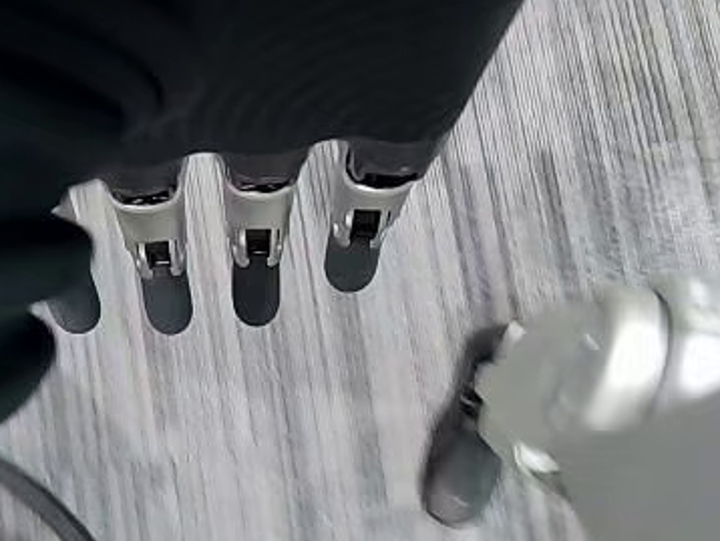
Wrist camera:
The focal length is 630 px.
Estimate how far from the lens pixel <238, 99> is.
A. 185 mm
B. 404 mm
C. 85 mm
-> C.
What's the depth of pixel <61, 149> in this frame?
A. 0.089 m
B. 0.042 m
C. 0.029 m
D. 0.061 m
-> D.
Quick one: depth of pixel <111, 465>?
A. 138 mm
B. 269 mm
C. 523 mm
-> C.
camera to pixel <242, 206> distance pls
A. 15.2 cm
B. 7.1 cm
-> A.
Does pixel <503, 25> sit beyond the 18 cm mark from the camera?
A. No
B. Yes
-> A.
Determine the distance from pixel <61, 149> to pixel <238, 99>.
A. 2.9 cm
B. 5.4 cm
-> A.
